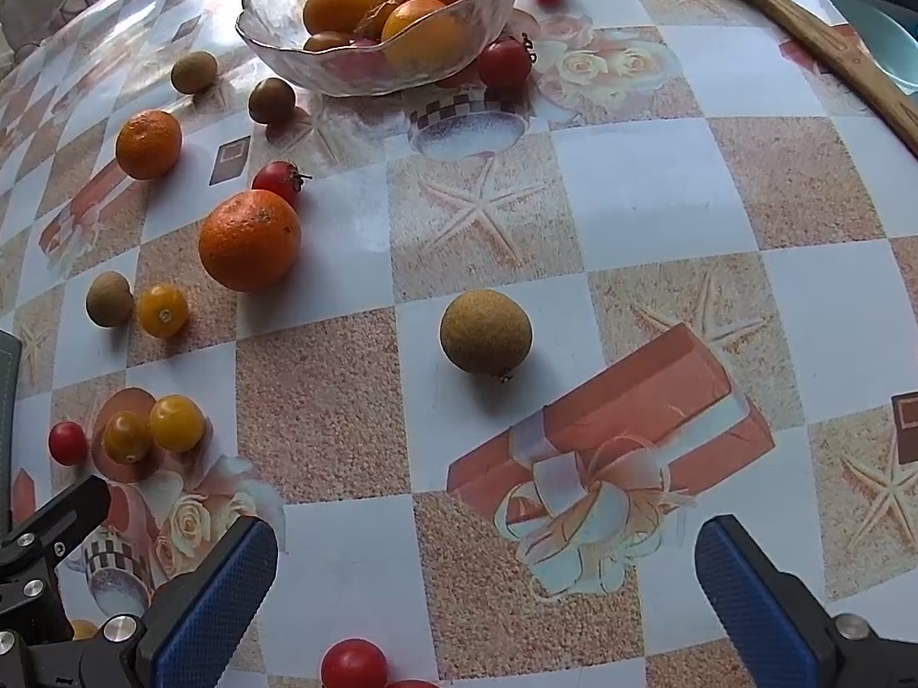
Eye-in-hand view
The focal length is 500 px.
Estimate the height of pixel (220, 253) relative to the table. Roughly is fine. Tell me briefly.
Relative to the table, the height of pixel (220, 253) is 1 in.
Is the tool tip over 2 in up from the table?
no
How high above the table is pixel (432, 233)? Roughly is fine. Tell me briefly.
Pixel (432, 233) is 0 in above the table.
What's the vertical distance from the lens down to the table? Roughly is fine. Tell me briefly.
The lens's height over the table is 6 in.
